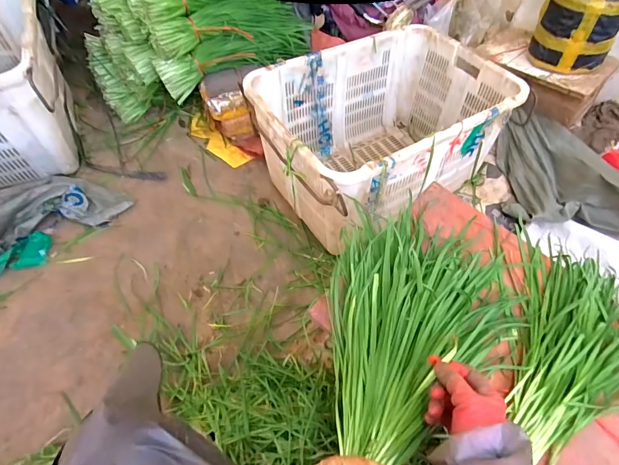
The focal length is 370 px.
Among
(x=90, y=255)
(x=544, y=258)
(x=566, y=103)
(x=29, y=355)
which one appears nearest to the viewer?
(x=544, y=258)

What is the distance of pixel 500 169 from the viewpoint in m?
1.25

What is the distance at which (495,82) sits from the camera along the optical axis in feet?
3.50

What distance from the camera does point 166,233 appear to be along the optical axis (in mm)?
1111

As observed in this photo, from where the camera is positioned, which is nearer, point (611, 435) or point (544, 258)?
point (611, 435)

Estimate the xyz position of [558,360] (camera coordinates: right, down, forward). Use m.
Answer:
(0.373, 0.191, 0.531)

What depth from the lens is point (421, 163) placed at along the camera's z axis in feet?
3.03

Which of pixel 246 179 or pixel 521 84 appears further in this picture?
pixel 246 179

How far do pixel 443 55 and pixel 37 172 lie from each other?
129.3cm

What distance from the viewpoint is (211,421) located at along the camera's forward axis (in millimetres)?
780

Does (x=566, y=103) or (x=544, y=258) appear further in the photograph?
(x=566, y=103)

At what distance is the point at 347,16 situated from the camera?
1.45 m

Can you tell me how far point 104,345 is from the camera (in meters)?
0.94

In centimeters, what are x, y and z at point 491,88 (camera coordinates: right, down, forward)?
(55.2, -43.6, 109.4)

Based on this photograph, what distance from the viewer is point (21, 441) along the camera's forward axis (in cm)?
83.5

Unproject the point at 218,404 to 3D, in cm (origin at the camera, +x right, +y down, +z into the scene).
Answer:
(-19.2, 36.6, 81.6)

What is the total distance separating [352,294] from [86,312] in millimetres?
760

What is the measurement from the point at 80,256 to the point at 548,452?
3.701 ft

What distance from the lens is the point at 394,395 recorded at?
463 millimetres

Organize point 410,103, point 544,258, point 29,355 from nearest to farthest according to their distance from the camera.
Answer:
point 544,258 < point 29,355 < point 410,103

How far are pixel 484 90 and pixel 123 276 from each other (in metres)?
1.18

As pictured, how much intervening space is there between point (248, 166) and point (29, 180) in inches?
24.58

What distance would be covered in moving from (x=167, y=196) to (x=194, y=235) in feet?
0.57
